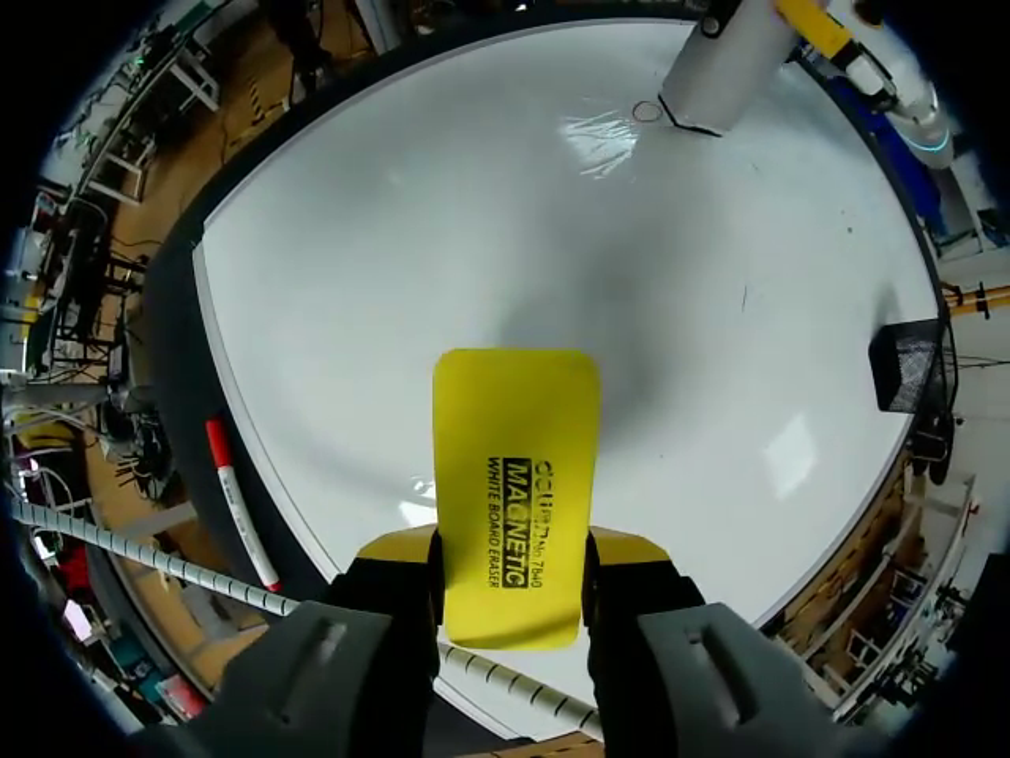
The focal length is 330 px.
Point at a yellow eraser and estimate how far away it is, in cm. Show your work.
Pixel: (516, 411)
Edge pixels: (437, 499), (589, 499)
Apparent span = 589 − 437 = 152 px
True span ≈ 4.7 cm
Depth = focal length × true span ÷ apparent span = 330 × 4.7 ÷ 152 = 10.2 cm
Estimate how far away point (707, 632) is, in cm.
5.0
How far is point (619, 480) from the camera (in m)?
0.179
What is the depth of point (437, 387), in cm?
9.9
